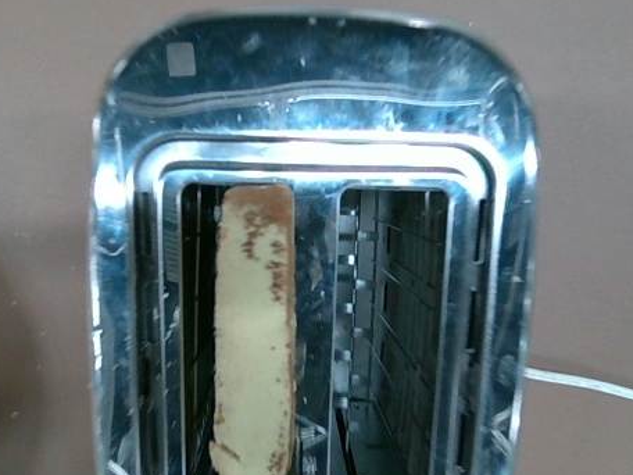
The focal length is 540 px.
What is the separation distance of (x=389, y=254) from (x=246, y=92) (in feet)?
0.436

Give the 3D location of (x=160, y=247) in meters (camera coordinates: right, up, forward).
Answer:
(-0.052, -0.004, 0.176)

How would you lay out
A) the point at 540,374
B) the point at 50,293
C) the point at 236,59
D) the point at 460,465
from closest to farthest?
the point at 236,59 < the point at 460,465 < the point at 50,293 < the point at 540,374

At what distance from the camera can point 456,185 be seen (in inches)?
7.15

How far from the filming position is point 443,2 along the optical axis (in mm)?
345

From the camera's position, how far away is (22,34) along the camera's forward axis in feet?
1.095

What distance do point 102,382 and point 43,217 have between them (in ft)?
0.679

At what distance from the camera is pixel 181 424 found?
0.186 m

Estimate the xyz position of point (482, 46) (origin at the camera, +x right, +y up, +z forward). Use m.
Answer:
(0.052, 0.059, 0.174)

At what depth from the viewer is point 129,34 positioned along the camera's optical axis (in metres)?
0.337

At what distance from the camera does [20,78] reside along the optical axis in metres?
0.336

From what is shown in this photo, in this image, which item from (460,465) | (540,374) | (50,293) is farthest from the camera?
(540,374)

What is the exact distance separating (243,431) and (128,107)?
0.350 feet

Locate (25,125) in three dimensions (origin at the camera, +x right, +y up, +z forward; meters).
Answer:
(-0.186, 0.071, 0.339)

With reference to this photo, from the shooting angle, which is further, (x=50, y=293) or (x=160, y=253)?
(x=50, y=293)

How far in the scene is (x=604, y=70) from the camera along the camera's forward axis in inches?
13.97

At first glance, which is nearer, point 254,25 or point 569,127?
point 254,25

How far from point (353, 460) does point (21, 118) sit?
289mm

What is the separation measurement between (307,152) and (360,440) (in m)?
0.161

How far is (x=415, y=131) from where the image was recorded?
17.4 centimetres

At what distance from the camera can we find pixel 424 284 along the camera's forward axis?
0.696ft

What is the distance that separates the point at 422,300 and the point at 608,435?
0.263m
